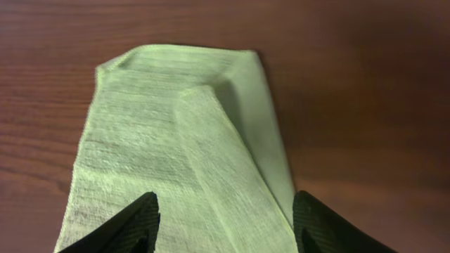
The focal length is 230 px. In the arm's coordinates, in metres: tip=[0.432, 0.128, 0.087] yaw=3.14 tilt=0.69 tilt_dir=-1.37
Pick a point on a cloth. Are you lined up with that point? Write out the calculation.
Cloth: pixel (180, 140)
Going straight down, the gripper lands at: (242, 196)
Gap right in the image: about -0.054 m
Gap up in the image: about 0.046 m
Image right, in the arm's axes = (cos(yaw), sin(yaw)) = (cos(3.14), sin(3.14)) = (-1.000, 0.002)
Image up, in the arm's axes = (-sin(yaw), cos(yaw)) = (-0.002, -1.000)
Move = gap right * image right + gap up * image up = -0.054 * (-1.000, 0.002) + 0.046 * (-0.002, -1.000) = (0.054, -0.046) m
New position = tip + move = (0.432, 0.128) + (0.054, -0.046) = (0.486, 0.082) m
Length of the move = sqrt(0.054^2 + (-0.046)^2) = 0.071 m
Lined up (within 0.02 m)? 0.071 >= 0.02, so no
